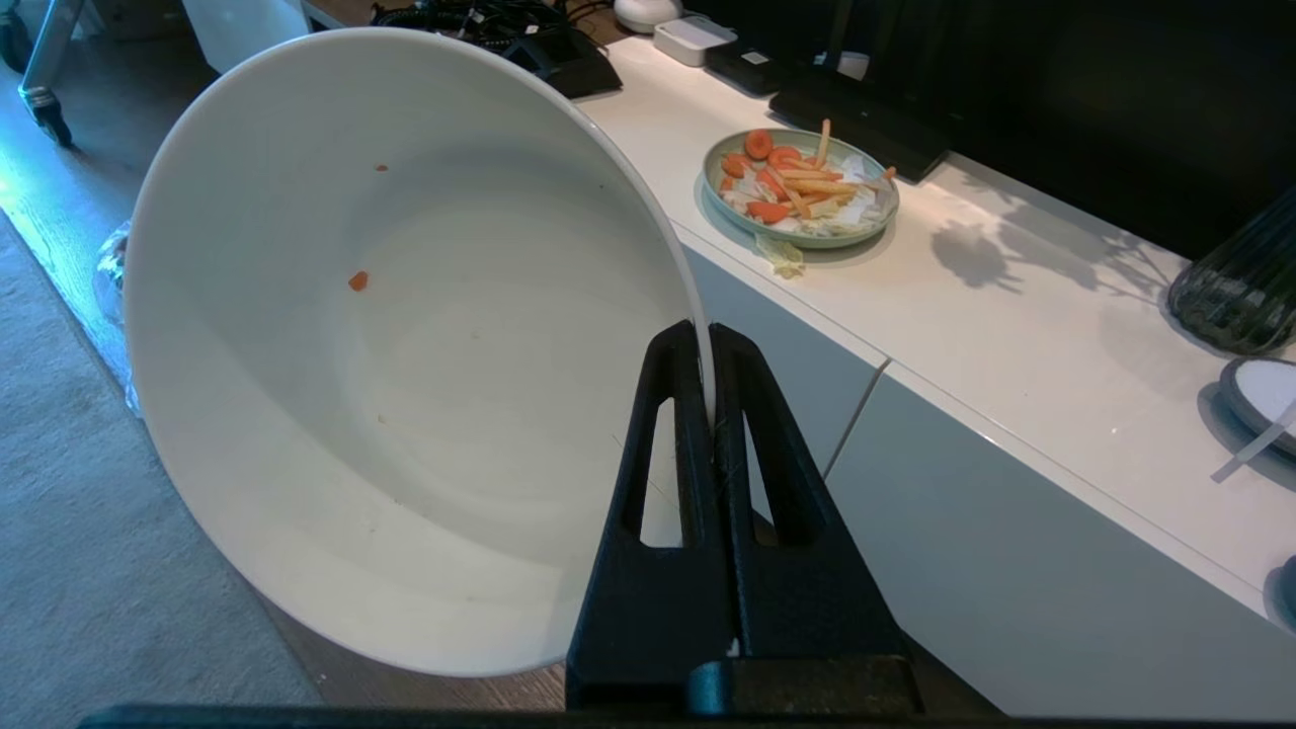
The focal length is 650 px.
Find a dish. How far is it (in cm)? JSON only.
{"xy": [847, 163], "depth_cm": 67.2}
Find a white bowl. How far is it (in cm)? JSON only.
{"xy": [488, 357], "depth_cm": 17.5}
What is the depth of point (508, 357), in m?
0.175
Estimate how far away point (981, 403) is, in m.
0.508
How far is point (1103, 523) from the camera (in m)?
0.453
